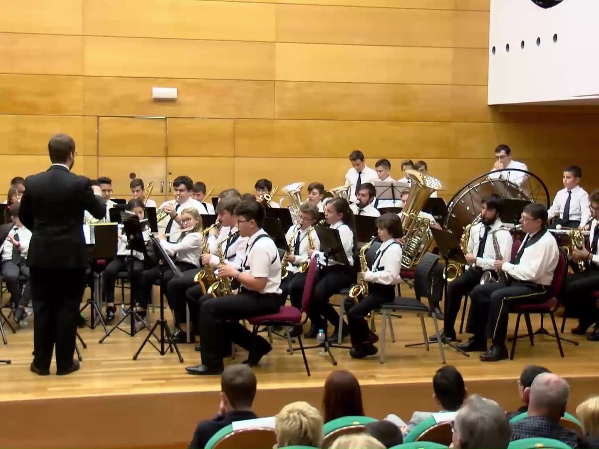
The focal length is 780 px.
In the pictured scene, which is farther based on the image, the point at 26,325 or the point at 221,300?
the point at 26,325

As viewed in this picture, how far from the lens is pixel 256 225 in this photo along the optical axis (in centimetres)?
547

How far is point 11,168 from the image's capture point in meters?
9.57

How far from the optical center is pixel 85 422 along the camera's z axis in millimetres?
4825

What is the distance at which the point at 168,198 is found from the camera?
1007 centimetres

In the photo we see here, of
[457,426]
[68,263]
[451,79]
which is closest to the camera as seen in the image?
[457,426]

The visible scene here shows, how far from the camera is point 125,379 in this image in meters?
5.33

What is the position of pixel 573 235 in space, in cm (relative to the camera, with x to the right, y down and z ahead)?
(236, 9, 683)

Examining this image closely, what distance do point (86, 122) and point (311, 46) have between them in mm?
3098

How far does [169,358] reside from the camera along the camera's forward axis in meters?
5.97

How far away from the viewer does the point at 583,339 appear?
22.7ft

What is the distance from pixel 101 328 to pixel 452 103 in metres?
6.16

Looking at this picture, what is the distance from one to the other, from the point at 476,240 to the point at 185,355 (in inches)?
102

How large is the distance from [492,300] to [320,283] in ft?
4.45

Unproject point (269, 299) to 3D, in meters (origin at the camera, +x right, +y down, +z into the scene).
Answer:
(-0.21, 0.52, 5.44)

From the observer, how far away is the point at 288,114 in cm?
1042

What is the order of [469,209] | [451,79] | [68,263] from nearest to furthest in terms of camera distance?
[68,263]
[469,209]
[451,79]

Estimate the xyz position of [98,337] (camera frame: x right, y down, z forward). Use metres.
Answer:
(-1.71, 0.96, 6.60)

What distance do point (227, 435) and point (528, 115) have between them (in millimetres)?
9186

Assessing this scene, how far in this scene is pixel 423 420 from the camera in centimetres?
334

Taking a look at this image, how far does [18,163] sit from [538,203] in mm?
6428

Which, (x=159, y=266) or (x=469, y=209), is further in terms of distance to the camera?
(x=469, y=209)

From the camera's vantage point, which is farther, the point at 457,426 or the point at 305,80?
the point at 305,80
